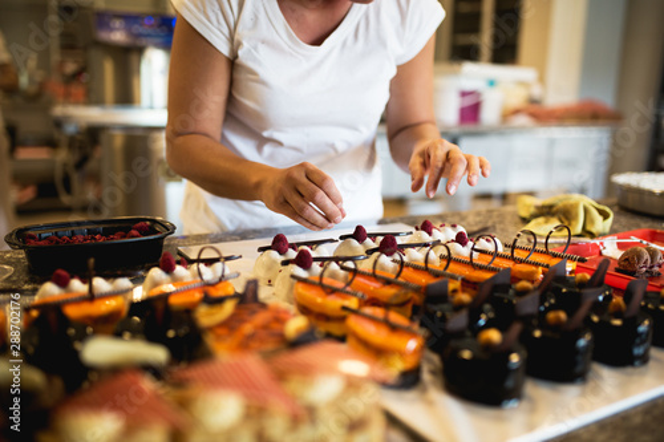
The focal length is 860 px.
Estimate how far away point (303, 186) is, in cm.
89.5
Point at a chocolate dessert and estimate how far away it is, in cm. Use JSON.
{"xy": [486, 367], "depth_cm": 64.3}
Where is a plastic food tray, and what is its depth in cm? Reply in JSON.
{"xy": [98, 251], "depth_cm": 88.8}
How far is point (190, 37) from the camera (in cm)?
105.6
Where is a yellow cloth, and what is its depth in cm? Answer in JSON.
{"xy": [565, 214], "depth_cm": 116.0}
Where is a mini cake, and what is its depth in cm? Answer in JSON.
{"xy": [623, 329], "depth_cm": 71.3}
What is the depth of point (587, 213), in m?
1.14
